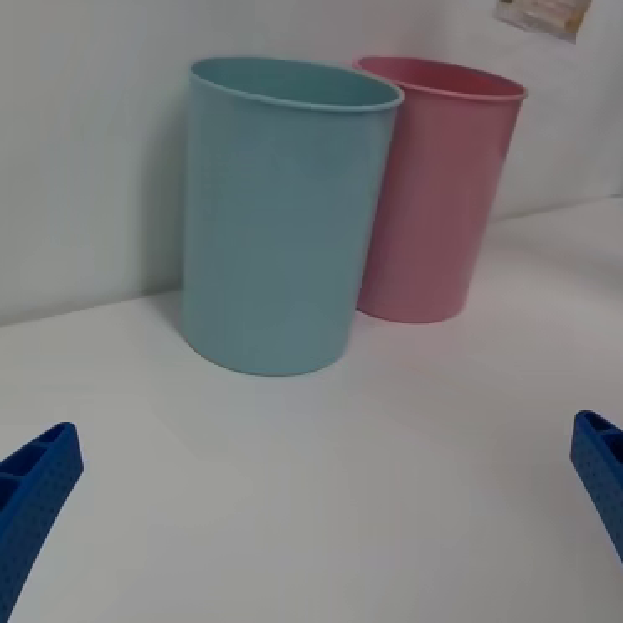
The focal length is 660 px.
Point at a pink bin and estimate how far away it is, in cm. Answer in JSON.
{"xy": [451, 141], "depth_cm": 52.9}
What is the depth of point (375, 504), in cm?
38.7
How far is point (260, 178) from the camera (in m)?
0.431
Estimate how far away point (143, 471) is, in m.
0.389
